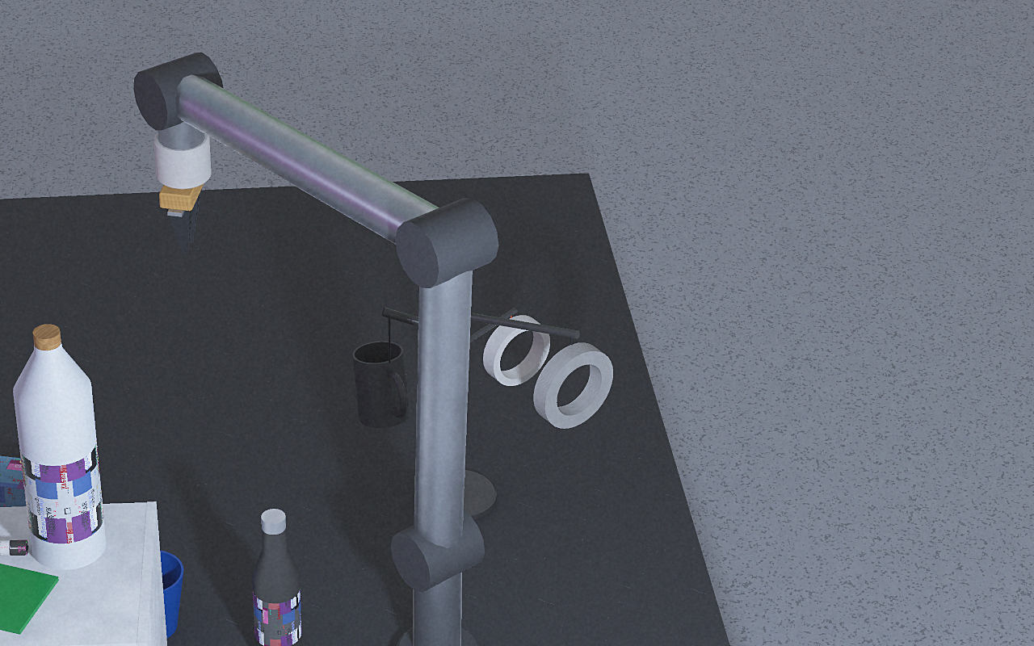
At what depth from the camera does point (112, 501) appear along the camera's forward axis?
333.9cm

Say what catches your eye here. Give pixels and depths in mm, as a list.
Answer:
- bottle (276, 587): 2981 mm

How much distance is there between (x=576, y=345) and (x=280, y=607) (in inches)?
20.00

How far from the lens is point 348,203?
2.777 m

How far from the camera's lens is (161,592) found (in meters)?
2.964

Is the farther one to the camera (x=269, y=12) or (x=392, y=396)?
(x=269, y=12)

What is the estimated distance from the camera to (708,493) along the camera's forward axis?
4552mm

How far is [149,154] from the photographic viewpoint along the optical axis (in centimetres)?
555.9

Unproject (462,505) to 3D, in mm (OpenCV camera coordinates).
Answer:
(-67, 222, 2909)

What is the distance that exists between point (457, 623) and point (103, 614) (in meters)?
0.483

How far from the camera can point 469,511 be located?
130.60 inches

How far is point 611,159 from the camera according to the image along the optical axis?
5593 mm

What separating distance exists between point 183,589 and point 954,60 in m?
3.416

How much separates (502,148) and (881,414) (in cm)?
128.8

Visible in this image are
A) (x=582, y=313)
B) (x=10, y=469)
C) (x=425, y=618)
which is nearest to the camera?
(x=425, y=618)

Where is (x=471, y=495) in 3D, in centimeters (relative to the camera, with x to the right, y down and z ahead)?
(-6.4, 24.2, 334.7)

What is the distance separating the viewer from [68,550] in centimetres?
279.6

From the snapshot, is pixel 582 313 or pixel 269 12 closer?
pixel 582 313
